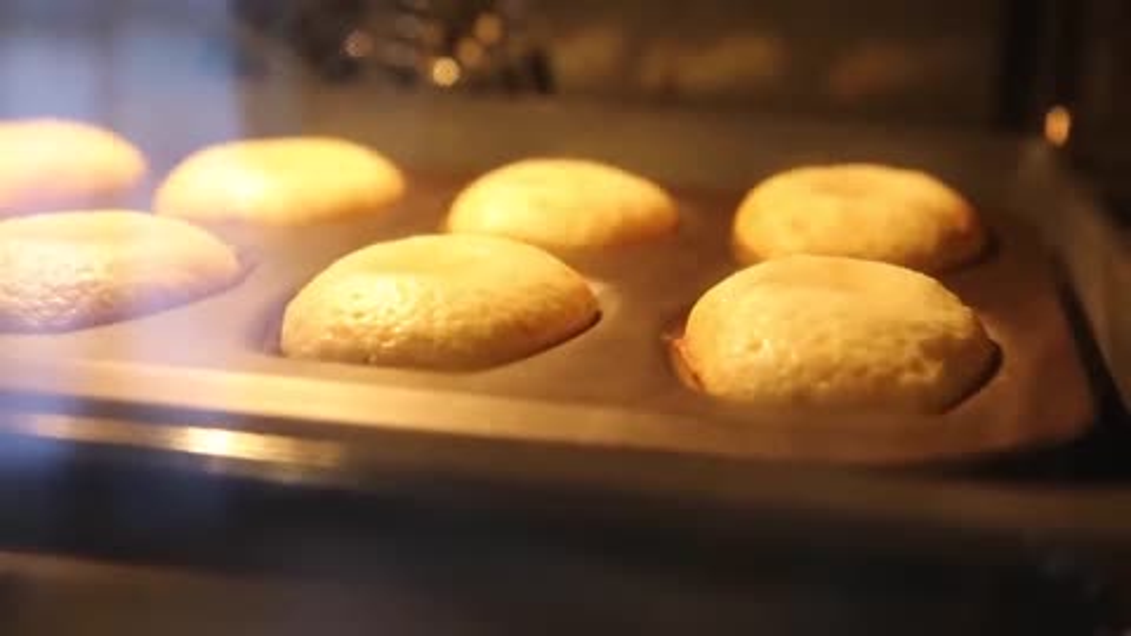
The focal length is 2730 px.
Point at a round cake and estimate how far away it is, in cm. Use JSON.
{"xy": [439, 305], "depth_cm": 61.0}
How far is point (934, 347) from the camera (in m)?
0.592
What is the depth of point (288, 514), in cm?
52.2
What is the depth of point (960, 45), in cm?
77.3
